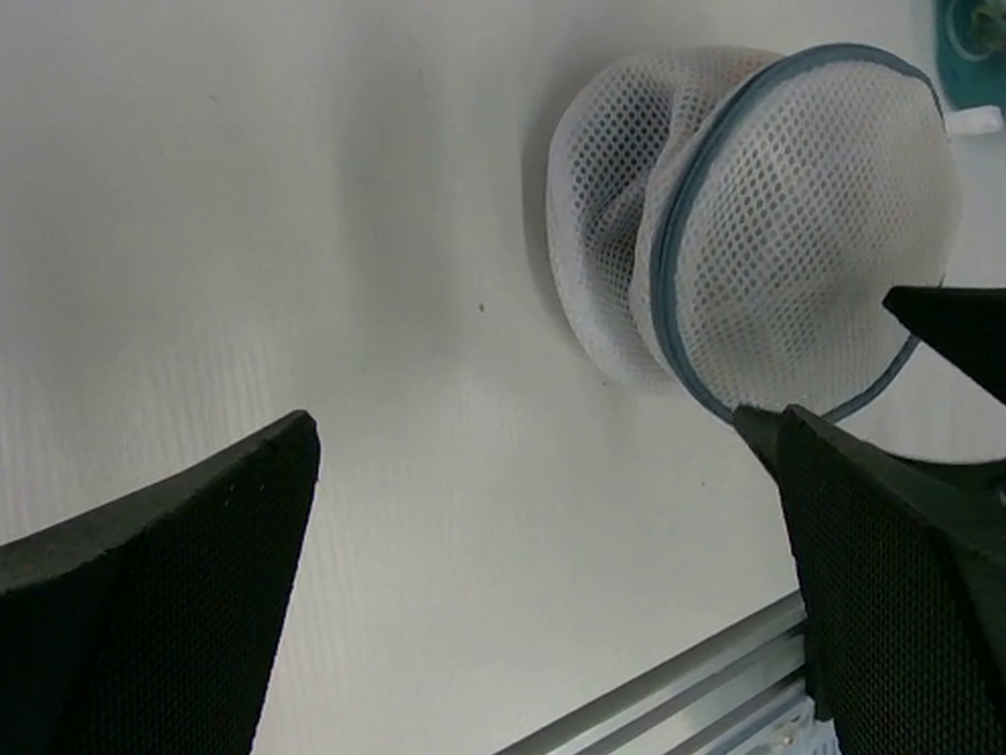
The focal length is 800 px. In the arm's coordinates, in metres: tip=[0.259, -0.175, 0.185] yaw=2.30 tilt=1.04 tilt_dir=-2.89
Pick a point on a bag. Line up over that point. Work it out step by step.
Bag: pixel (781, 230)
Where the gripper would land: (243, 375)
Error right in the picture ≈ 0.155 m
Error up in the picture ≈ 0.052 m
Picture right, in the arm's axes = (cos(yaw), sin(yaw)) = (cos(2.30), sin(2.30)) = (-0.666, 0.746)
Picture up, in the arm's axes = (-sin(yaw), cos(yaw)) = (-0.746, -0.666)
Move = error right * picture right + error up * picture up = 0.155 * (-0.666, 0.746) + 0.052 * (-0.746, -0.666) = (-0.142, 0.081) m
Target = tip + move = (0.259, -0.175) + (-0.142, 0.081) = (0.117, -0.094) m
Length of the move = sqrt((-0.142)^2 + 0.081^2) = 0.163 m
Already lined up (within 0.02 m)? 0.163 >= 0.02, so no
